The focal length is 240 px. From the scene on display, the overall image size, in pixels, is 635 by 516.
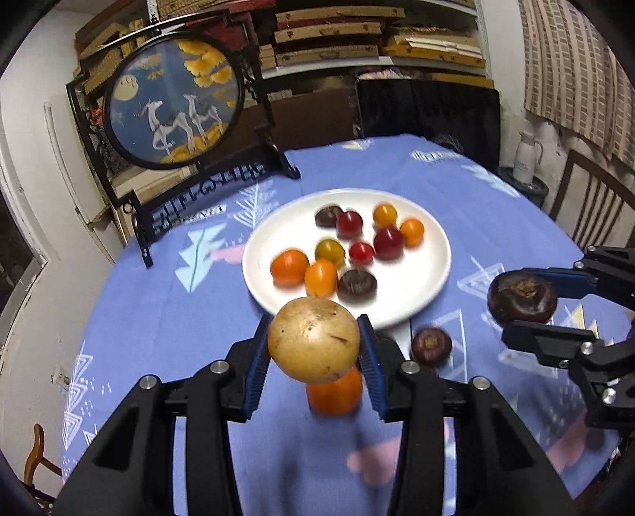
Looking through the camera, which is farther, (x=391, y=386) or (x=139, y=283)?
(x=139, y=283)

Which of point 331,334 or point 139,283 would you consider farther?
point 139,283

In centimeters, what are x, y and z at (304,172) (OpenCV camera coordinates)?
(-2.3, -21.3, 55.9)

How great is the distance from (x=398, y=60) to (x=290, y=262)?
4.443 ft

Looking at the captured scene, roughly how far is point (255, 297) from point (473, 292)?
244mm

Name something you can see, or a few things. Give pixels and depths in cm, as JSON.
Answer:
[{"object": "tan potato", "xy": [314, 339], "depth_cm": 9.3}]

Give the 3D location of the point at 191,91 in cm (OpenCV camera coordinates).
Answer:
(-24.3, -33.7, 35.3)

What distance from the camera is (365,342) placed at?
98mm

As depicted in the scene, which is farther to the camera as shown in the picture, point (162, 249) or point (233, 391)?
point (162, 249)

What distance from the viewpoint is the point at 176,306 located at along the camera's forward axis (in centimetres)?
30.0

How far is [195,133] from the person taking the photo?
0.406 meters

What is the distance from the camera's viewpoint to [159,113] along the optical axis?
33.6 centimetres

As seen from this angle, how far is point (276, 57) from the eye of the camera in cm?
86.2

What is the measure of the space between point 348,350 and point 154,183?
4.594 feet

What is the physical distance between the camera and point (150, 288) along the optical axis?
0.340 m

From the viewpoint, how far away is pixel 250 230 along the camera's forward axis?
40.6cm

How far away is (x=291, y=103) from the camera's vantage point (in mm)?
1025

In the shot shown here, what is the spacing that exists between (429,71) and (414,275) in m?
1.446
